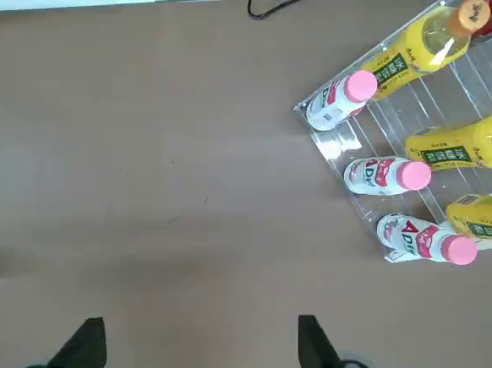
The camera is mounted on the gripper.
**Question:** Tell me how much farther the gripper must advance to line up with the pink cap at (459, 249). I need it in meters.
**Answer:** 0.271

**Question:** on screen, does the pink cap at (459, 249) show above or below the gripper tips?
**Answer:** Above.

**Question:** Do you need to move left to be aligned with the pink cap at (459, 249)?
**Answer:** No.

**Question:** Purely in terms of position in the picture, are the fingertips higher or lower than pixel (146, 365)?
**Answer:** Higher.

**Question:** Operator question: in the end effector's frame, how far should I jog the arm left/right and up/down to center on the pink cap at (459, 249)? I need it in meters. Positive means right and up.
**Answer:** 0.320, -0.037

